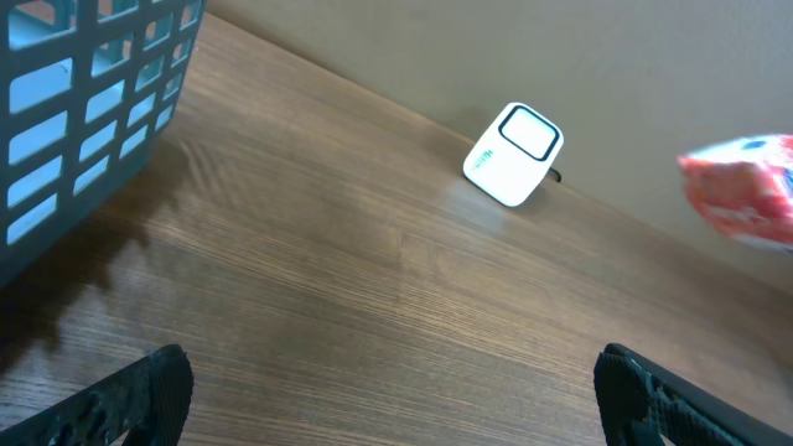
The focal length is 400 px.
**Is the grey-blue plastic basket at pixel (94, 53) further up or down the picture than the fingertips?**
up

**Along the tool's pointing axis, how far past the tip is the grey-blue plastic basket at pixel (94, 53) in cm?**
9.4

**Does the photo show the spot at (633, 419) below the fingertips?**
yes

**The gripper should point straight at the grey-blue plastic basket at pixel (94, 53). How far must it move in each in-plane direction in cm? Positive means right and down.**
-11.5, -6.4

